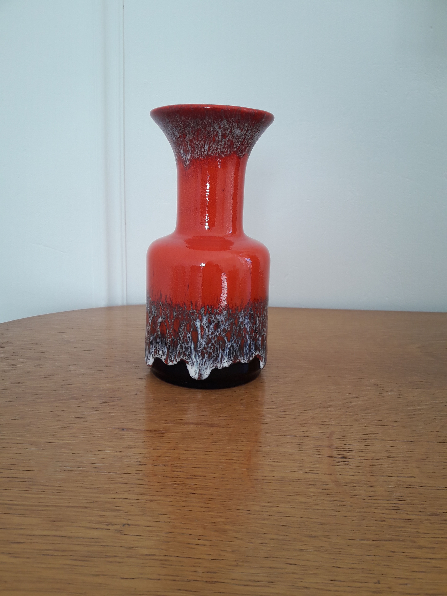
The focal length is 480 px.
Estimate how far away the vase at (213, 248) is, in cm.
42.4
